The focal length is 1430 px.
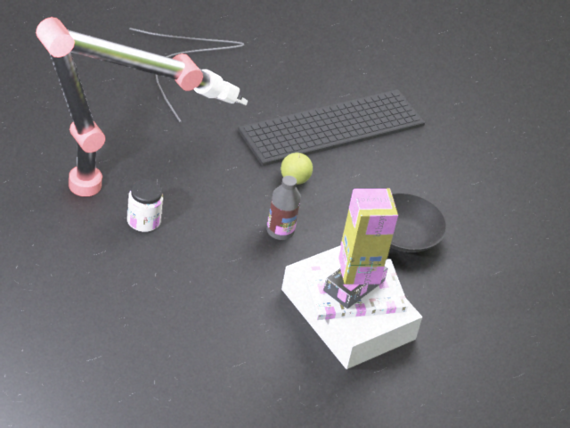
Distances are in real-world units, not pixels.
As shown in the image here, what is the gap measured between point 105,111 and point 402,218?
0.730 metres

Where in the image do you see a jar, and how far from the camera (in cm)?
(145,205), 298.9 cm

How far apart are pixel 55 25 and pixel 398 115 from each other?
966 mm

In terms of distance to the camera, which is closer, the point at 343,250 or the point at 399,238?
the point at 343,250

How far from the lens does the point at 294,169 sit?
3.167 m

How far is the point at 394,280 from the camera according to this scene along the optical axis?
9.567ft

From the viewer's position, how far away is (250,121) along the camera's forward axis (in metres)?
3.346

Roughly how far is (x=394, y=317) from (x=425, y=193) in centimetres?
46.9

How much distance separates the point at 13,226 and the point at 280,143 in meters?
0.651

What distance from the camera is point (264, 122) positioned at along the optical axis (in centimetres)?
332.4

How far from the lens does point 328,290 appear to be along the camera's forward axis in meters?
2.855

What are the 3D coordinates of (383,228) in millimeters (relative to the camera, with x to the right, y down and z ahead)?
(188, 28, 2736)

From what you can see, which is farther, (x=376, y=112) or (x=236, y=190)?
(x=376, y=112)

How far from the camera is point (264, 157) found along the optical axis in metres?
3.238

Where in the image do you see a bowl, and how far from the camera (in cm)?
(417,224), 316.4 cm

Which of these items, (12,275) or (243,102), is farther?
(243,102)

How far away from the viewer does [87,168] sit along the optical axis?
3.055m

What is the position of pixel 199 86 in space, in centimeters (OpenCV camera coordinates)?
(-18.1, -27.0, 304.4)

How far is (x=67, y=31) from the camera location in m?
2.767
